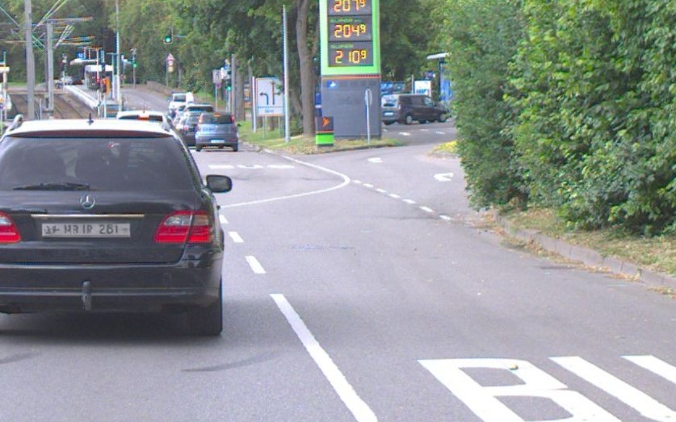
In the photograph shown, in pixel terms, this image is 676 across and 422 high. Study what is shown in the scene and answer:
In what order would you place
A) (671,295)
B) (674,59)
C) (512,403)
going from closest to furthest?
(512,403) → (671,295) → (674,59)

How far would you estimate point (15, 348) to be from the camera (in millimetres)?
17858

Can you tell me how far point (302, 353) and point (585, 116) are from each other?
12266 millimetres

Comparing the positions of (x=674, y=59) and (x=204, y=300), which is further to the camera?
(x=674, y=59)

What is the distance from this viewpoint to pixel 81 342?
727 inches

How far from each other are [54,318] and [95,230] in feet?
2.08

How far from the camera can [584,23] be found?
28.7 metres

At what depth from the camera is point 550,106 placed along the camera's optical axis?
30753mm

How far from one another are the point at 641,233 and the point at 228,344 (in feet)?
36.4

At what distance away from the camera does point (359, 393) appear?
1525 cm

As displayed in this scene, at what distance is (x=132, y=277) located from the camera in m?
17.2

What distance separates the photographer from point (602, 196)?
29597 mm

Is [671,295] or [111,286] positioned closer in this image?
[111,286]

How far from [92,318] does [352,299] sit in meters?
5.67

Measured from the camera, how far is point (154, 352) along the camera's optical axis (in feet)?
58.5

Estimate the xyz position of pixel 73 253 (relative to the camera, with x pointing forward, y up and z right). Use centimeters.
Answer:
(1706, -26, -163)

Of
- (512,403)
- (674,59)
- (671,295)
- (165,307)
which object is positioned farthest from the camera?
(674,59)

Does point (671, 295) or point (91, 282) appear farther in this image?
point (671, 295)

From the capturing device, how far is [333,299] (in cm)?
2266

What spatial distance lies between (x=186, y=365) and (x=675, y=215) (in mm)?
11689

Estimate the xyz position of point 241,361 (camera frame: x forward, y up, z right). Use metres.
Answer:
(17.16, -0.93, -0.60)

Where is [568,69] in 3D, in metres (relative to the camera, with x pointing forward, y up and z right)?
(29.76, 1.50, 2.46)

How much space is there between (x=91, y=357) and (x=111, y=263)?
2.08 feet
